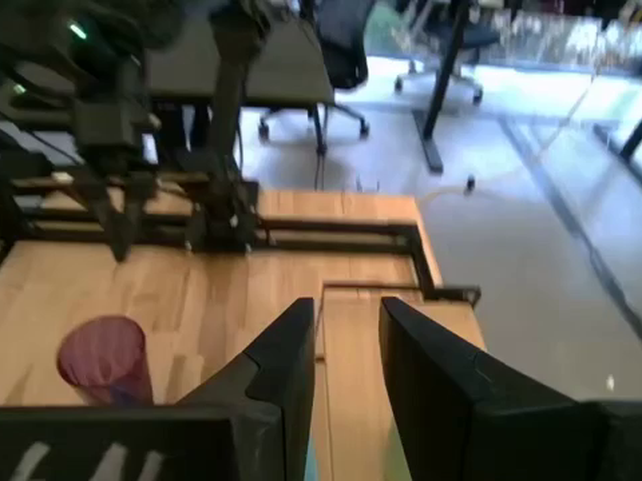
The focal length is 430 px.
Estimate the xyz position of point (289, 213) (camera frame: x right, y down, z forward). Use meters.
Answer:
(-0.064, -0.055, 0.873)

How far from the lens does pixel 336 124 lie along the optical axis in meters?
2.796

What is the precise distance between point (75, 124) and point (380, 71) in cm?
340.3

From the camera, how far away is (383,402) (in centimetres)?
46.3

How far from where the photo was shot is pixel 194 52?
1.042m

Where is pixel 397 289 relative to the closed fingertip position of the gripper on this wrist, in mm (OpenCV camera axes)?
(126, 67, 654)

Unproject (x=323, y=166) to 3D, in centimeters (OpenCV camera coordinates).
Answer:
(1.0, -41.7, 243.9)

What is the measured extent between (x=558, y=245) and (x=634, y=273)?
0.360m

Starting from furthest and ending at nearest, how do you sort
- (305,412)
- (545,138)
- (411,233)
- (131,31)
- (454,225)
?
(545,138) → (454,225) → (411,233) → (131,31) → (305,412)

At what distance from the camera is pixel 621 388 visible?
1.618m

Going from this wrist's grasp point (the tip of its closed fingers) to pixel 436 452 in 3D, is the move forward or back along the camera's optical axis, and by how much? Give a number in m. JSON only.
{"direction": "back", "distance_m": 0.039}

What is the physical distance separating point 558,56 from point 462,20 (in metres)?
1.531

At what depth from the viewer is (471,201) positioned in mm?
2355

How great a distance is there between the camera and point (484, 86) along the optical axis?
11.221 ft

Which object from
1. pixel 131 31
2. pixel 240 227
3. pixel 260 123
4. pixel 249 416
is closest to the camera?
pixel 249 416

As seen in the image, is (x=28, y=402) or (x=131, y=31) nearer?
(x=131, y=31)

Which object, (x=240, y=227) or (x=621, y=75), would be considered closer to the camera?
(x=240, y=227)

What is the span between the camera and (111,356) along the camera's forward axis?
0.454 meters

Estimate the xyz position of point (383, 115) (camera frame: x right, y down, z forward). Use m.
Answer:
(0.419, -0.848, 2.944)

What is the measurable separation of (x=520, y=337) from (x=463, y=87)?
227.5 cm

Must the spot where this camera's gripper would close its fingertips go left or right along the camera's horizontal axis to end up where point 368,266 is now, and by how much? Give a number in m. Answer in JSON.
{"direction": "right", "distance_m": 0.079}

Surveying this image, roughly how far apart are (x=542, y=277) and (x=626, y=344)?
409 millimetres

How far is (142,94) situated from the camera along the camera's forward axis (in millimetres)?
378

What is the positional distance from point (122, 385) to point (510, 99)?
353.1 centimetres

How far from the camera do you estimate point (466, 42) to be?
286.4 centimetres

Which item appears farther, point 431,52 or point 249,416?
point 431,52

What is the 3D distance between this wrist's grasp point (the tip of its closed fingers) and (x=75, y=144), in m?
0.343
